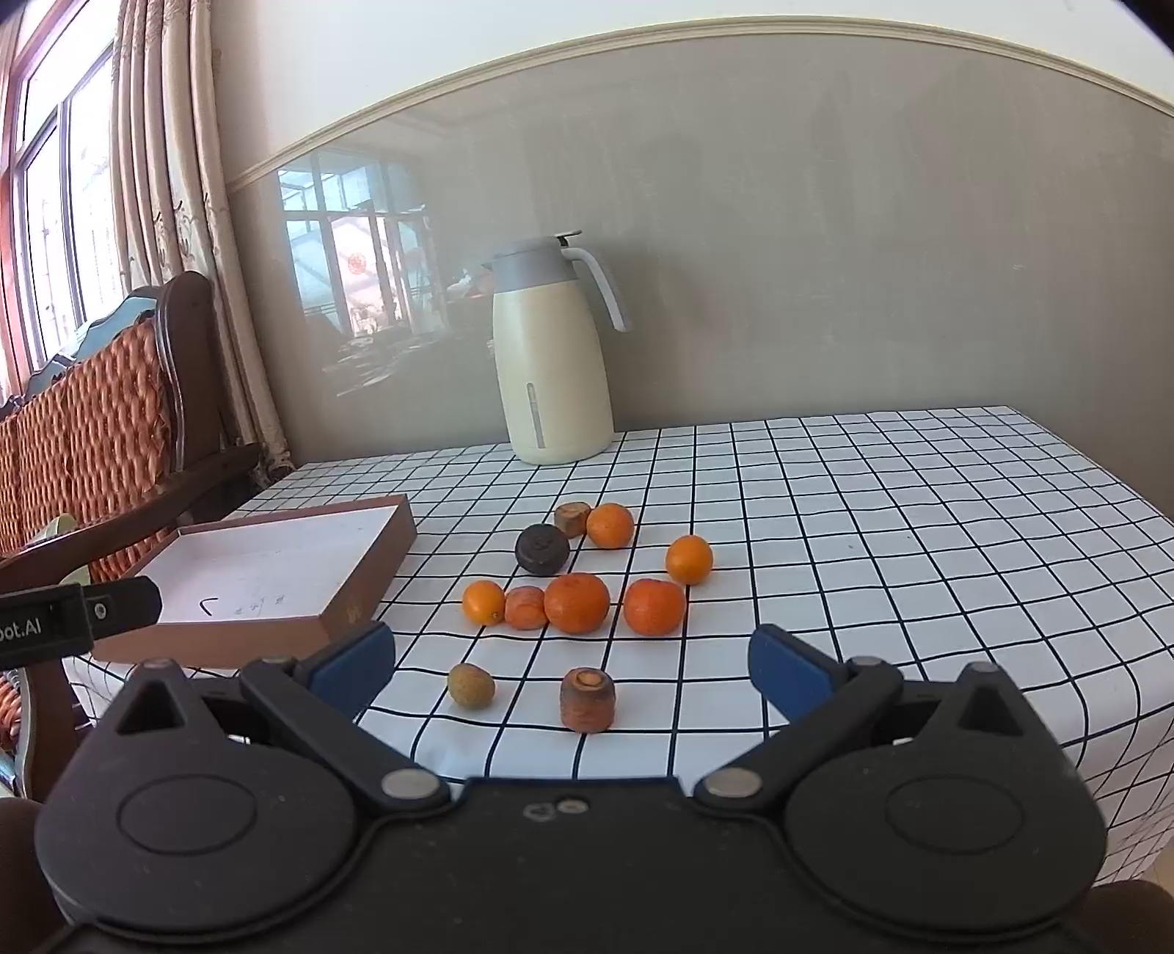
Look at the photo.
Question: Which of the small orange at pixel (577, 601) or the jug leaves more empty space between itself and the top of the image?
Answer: The small orange

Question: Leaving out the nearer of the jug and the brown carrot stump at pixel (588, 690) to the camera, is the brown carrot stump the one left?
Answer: No

